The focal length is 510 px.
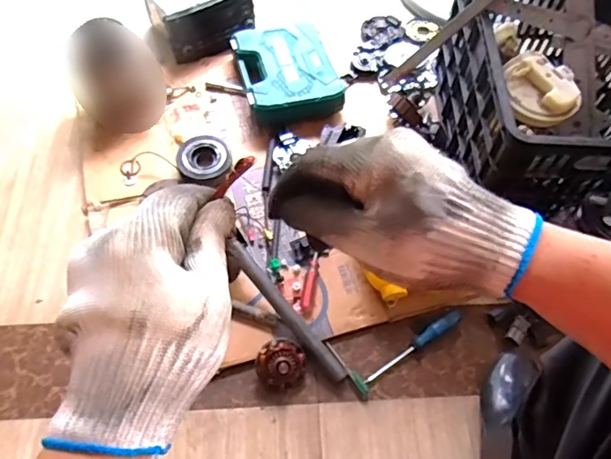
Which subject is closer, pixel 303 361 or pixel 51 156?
pixel 303 361

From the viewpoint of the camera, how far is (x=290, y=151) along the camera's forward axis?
1005 millimetres

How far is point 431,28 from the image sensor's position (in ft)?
3.928

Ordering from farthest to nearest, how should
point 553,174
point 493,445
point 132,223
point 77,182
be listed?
point 77,182 → point 553,174 → point 493,445 → point 132,223

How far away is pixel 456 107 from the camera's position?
0.990 meters

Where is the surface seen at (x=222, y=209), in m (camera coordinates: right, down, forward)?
(-0.046, -0.011, 0.281)

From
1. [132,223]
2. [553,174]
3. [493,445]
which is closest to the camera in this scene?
[132,223]

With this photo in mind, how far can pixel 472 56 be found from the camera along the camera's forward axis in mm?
900

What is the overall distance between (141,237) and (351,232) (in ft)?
0.354

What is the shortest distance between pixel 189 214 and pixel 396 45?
1028 mm

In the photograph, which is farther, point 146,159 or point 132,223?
point 146,159

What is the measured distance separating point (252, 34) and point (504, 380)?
33.36 inches

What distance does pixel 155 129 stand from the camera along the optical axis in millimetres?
1056

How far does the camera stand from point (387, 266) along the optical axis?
268mm

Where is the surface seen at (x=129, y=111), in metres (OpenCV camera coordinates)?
(-0.368, -0.247, 1.057)

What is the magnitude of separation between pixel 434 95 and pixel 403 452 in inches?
28.73

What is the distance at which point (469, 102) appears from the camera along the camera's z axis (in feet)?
2.915

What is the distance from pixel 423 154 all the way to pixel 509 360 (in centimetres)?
61.7

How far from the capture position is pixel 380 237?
262mm

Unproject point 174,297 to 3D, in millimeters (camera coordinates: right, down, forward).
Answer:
(-60, 31, 230)

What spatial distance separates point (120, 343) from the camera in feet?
0.725

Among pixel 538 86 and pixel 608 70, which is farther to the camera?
pixel 608 70

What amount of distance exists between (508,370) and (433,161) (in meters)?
0.617
